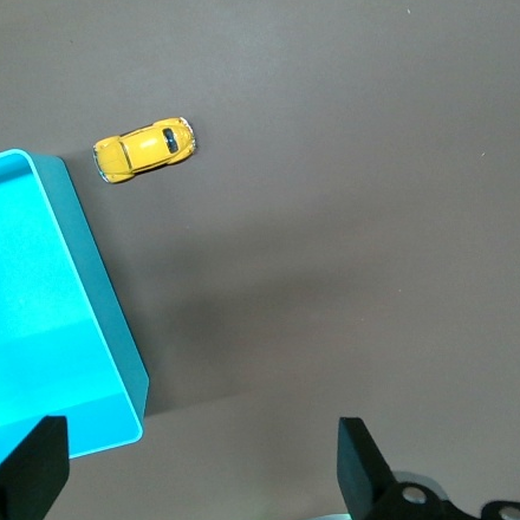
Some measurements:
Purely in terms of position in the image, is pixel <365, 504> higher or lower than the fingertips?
lower
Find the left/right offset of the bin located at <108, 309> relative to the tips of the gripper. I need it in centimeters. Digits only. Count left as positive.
+12.9
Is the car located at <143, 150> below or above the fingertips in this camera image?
above
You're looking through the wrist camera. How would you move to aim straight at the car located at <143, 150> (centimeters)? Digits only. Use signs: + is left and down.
[+8.4, -14.2]
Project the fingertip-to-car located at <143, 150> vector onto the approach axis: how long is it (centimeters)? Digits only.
32.5
